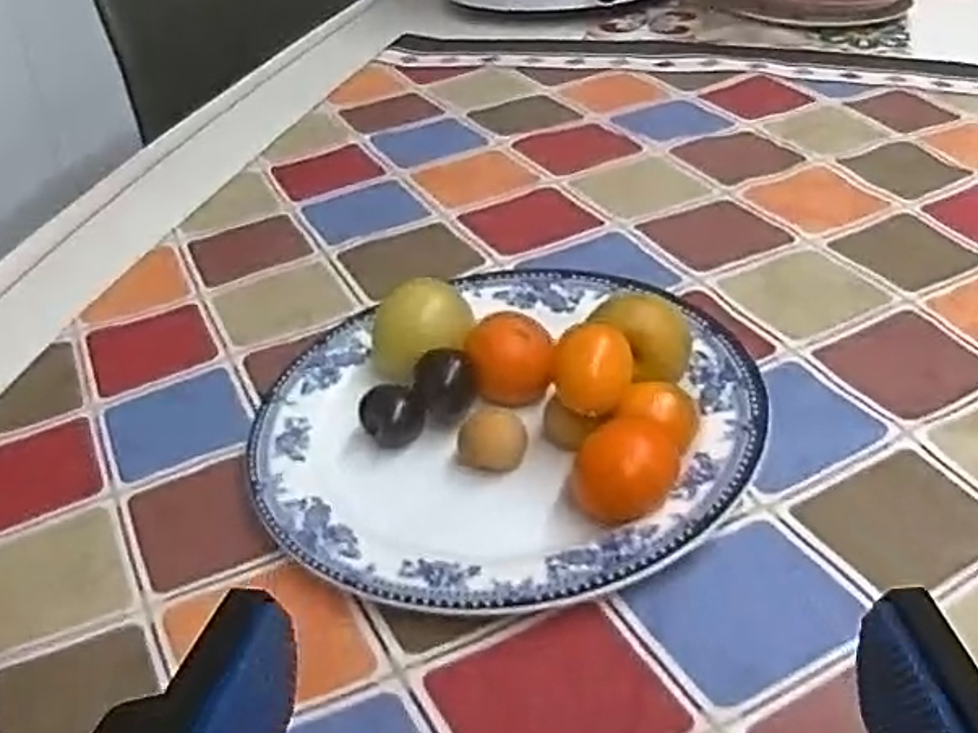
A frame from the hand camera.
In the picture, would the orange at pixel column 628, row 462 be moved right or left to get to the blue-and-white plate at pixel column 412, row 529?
left
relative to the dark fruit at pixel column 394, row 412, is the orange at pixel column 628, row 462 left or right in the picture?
right
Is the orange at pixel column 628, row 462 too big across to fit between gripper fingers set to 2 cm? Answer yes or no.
Yes
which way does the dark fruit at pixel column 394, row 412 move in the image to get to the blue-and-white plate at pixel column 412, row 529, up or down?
down
